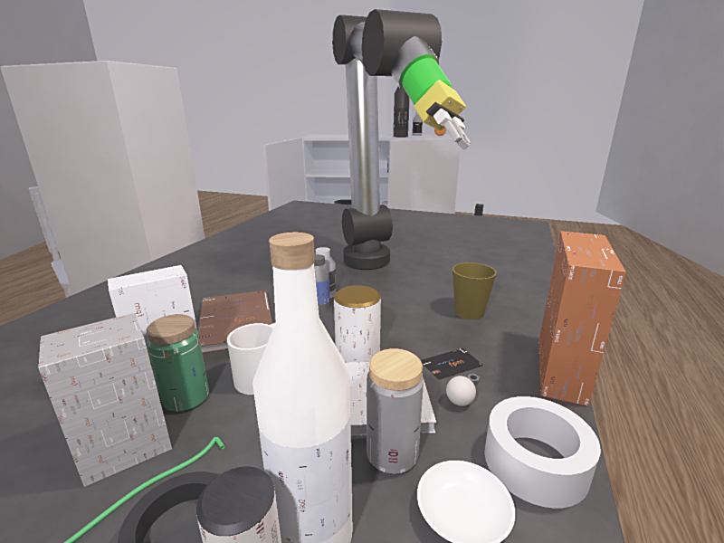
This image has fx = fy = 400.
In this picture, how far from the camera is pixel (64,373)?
approx. 38.8 cm
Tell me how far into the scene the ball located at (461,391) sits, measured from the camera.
approx. 53.1 cm
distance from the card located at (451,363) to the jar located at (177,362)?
approx. 40.3 cm
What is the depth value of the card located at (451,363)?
approx. 64.0 cm
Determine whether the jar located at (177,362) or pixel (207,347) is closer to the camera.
the jar located at (177,362)
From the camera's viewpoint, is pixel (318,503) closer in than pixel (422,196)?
yes
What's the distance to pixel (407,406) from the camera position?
approx. 40.9 cm
